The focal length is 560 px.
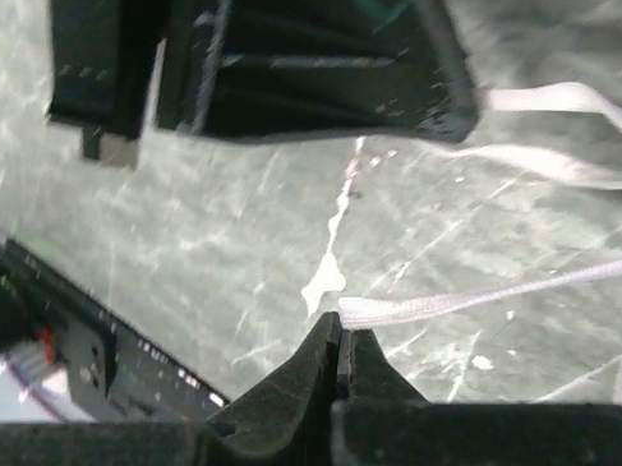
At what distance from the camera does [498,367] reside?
225 millimetres

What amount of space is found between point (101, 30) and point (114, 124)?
0.018 m

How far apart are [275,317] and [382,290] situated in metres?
0.073

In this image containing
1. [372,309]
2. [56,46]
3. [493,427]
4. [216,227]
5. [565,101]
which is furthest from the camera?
[216,227]

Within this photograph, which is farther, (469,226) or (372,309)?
(372,309)

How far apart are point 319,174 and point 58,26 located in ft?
0.510

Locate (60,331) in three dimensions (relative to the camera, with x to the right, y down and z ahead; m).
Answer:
(-0.182, 0.073, 0.422)

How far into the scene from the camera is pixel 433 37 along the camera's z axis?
5.02 inches

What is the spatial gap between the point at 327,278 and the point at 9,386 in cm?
41.7

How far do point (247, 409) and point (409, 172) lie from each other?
0.148 meters

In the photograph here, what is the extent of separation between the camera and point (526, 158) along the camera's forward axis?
18.6 centimetres

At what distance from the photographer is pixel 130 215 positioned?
33.2 cm

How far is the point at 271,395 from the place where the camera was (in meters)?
0.091

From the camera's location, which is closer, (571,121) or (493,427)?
(493,427)

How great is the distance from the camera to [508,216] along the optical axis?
19.8 cm

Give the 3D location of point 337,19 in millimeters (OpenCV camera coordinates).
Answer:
(6, -46, 123)

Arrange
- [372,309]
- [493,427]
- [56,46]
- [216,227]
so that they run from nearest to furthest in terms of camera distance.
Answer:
[493,427], [56,46], [372,309], [216,227]

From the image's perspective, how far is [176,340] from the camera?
358 millimetres

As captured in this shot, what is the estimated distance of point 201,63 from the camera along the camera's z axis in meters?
0.111

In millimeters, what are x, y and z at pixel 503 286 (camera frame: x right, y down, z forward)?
(76, 21, 210)

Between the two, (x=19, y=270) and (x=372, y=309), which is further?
(x=19, y=270)

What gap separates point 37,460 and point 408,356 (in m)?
0.230

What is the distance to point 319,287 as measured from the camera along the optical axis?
0.267 metres
